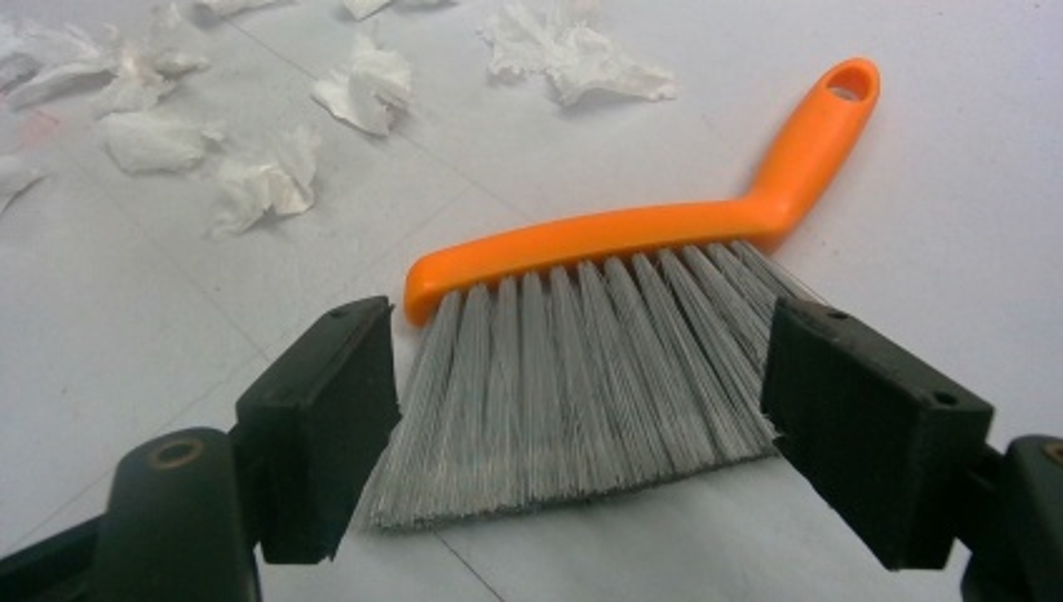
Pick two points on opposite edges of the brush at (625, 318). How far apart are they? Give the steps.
Real span ≈ 7.7 cm
Edges: (579, 218), (697, 473)
Span in the image = √((697 − 579)² + (473 − 218)²) = 281 px
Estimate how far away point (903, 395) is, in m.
0.068
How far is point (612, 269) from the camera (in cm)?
15.7
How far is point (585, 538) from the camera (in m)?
0.131
